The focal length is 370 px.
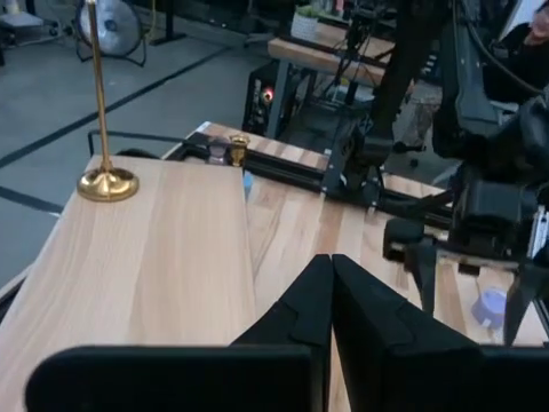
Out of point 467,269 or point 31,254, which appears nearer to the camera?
point 467,269

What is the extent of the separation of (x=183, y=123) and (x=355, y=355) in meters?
2.901

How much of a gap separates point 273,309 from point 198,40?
208.99 inches

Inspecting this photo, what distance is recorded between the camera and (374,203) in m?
0.780

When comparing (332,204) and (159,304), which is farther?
(332,204)

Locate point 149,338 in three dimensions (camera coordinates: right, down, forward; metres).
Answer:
(-0.101, 0.107, 0.305)

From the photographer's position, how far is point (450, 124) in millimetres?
403

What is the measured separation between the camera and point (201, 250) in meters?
0.399

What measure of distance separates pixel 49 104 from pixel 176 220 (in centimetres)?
274.1

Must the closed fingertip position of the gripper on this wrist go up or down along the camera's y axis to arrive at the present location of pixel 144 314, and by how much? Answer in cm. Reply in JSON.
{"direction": "down", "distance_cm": 7.2}

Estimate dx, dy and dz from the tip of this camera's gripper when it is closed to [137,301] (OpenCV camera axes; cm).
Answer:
(-13.7, 6.4, 22.4)

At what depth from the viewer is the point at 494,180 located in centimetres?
36.5

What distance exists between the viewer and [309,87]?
3.007m

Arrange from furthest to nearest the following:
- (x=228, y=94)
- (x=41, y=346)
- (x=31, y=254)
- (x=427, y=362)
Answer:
(x=228, y=94), (x=31, y=254), (x=41, y=346), (x=427, y=362)

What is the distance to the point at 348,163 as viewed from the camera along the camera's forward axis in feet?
2.534

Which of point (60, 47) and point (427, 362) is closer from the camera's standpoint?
point (427, 362)

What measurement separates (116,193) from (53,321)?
17.6cm

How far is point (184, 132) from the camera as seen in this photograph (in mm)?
2694

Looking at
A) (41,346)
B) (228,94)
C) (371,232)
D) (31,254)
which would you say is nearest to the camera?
(41,346)

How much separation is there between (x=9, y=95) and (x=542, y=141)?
10.455ft

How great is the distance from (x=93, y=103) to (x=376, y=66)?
2.100 meters

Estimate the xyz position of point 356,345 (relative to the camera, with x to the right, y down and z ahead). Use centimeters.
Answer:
(1.7, 2.9, 7.5)

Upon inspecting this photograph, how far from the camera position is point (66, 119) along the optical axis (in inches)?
99.36

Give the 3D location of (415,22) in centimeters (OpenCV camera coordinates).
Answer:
(20.3, -26.4, 51.9)

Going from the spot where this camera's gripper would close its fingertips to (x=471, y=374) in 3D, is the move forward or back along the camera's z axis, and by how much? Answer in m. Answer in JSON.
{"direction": "back", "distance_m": 0.074}

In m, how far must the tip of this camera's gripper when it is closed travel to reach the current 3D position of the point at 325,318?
0.043

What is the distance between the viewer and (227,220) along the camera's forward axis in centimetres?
44.6
